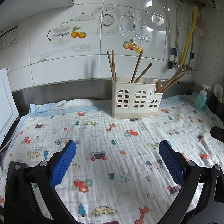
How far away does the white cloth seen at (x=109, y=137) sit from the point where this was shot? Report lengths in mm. 317 millimeters, roughly.
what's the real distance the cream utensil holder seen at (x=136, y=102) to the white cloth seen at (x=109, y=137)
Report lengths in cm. Just about 15.7 centimeters.
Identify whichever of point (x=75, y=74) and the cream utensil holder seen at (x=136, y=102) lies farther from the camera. The more distant is point (x=75, y=74).
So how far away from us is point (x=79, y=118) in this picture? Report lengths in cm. Point (x=79, y=118) sits about 38.9 centimeters away.
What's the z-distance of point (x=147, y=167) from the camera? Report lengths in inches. It's roughly 9.2 inches from the lens.
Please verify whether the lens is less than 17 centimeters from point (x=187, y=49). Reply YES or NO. NO
